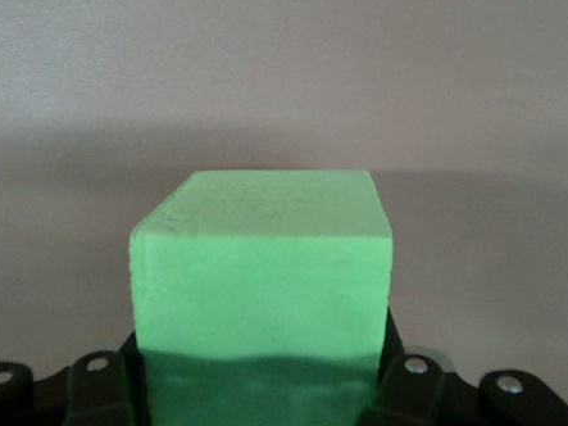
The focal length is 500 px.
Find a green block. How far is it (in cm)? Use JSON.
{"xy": [262, 268], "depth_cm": 10.3}
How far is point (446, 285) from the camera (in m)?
0.25
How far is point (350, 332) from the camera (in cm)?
10.7
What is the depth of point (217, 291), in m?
0.10
